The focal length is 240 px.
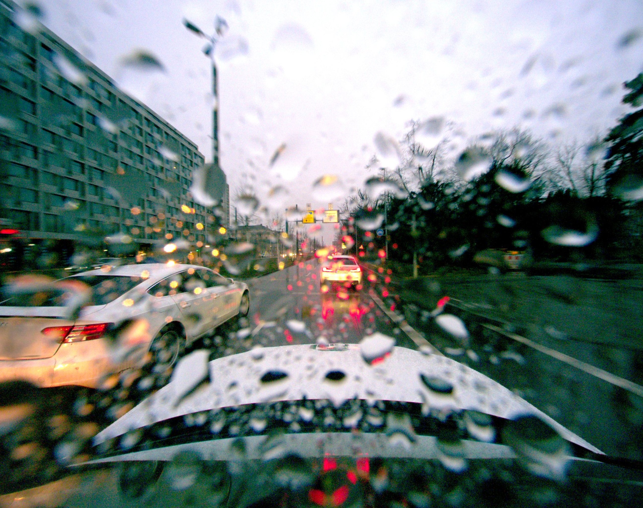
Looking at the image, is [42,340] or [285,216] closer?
[42,340]

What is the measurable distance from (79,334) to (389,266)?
17318 millimetres

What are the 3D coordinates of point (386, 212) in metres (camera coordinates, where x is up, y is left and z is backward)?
(3.60, -5.49, -21.86)

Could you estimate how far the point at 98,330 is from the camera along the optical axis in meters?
2.23

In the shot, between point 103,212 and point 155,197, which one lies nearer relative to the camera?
point 155,197

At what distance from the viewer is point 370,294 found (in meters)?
9.61

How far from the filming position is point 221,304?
457 cm

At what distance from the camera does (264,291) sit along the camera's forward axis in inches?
396

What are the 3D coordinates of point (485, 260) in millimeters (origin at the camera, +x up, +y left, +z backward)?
(-617, -12250, -18481)

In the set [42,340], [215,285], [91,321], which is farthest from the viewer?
[215,285]

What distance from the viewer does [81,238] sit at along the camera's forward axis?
36.5 m

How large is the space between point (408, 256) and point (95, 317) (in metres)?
17.1

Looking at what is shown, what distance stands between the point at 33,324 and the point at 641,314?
33.7 feet

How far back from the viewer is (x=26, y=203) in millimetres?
13416

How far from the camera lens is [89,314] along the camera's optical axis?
2.29 m

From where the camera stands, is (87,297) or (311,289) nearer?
(87,297)

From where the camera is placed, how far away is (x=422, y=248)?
16.7m

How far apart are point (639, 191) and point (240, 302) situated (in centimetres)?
4036

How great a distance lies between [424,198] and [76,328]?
1190 inches

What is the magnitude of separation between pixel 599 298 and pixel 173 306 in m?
11.2

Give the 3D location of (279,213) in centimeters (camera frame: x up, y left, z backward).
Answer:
(516, 626, -3227)

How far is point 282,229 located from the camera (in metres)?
27.9

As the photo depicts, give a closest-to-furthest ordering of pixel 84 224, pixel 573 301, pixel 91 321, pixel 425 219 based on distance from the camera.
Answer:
pixel 91 321 → pixel 573 301 → pixel 425 219 → pixel 84 224
